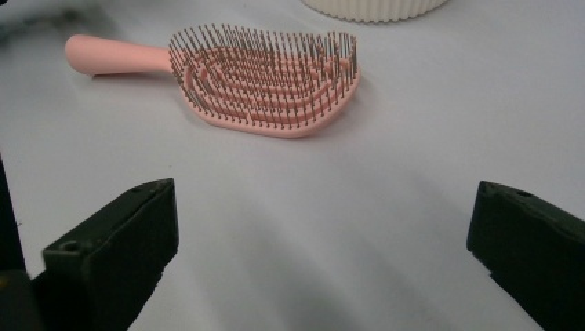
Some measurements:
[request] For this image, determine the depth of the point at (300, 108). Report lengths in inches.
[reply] 6.9 inches, roughly.
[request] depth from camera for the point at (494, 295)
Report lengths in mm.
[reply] Looks like 117 millimetres.
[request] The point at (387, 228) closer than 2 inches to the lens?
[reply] no
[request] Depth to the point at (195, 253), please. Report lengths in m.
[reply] 0.147 metres from the camera.
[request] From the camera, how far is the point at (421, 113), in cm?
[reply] Depth: 17.4 centimetres.
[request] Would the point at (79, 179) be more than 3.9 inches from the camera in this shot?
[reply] yes
